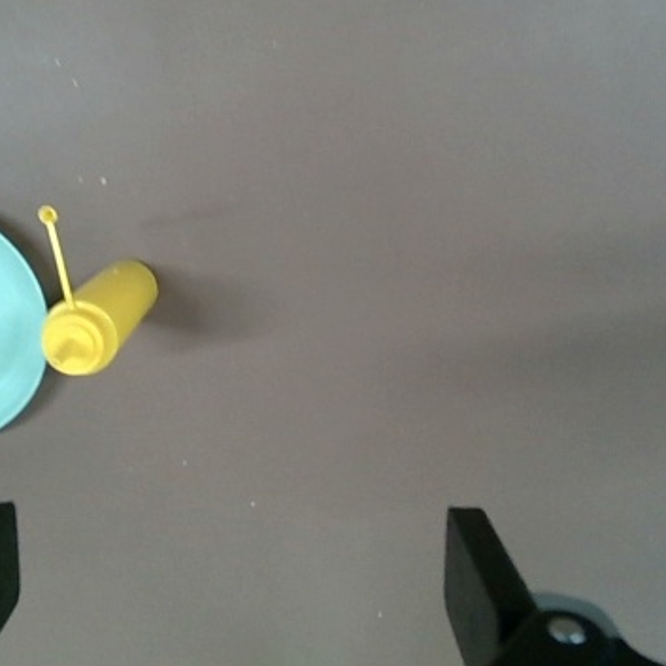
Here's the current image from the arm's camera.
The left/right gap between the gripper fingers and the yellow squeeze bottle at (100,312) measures 10 centimeters left.
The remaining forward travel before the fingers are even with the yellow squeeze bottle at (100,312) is 30 centimeters.
